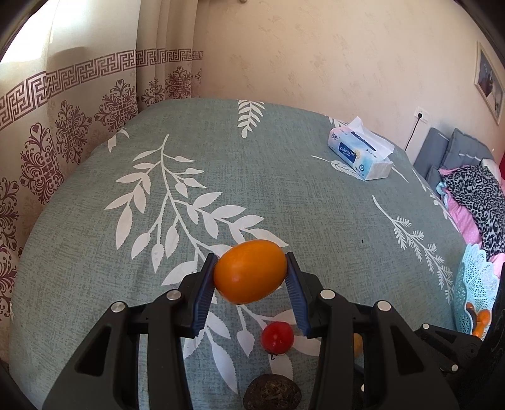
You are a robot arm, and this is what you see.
**Question:** How much is the width of the orange oval fruit seen at (x=253, y=268)?
A) 1.7 inches
B) 6.4 inches
C) 3.3 inches
D) 12.7 inches
**Answer:** A)

**Question:** From the orange oval fruit seen at (x=253, y=268), how far is the tissue box seen at (x=356, y=153)?
A) 6.0 inches
B) 2.9 inches
C) 12.6 inches
**Answer:** C)

